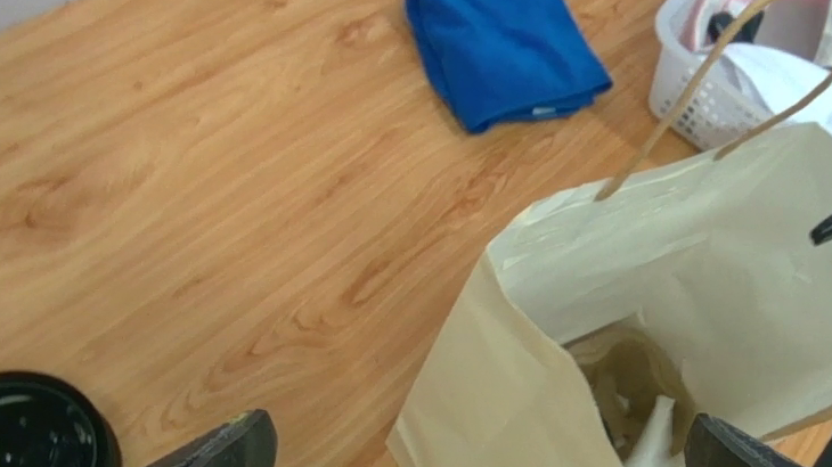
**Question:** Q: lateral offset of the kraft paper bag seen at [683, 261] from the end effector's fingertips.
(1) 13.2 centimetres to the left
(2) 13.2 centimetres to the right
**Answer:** (2)

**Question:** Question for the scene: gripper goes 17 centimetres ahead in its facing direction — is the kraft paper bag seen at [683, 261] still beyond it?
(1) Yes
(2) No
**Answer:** (1)

